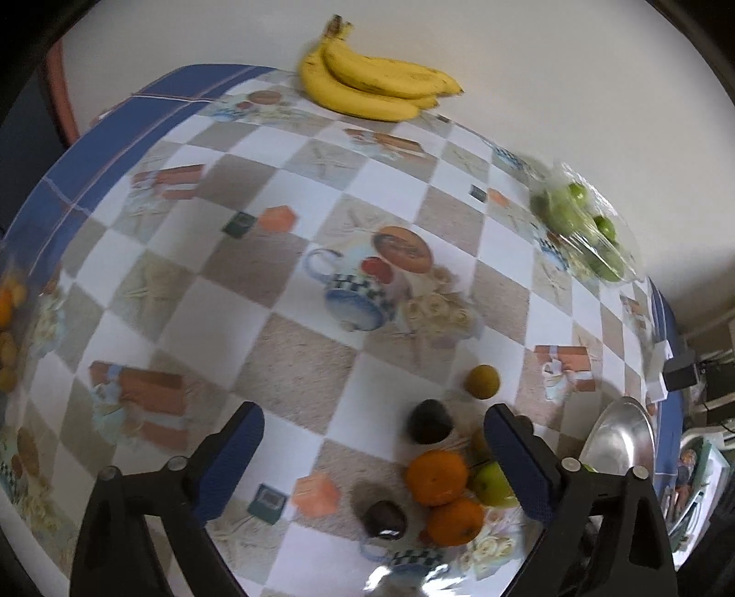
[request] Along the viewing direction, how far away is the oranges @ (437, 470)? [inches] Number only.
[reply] 5.8
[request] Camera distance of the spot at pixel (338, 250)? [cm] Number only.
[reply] 21.1
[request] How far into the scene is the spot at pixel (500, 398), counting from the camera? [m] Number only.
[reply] 0.203
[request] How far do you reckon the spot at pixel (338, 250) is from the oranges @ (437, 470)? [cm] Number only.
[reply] 16.9
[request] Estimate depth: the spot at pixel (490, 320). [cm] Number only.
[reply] 22.4
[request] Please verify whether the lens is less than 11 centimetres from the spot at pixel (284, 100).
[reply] nope
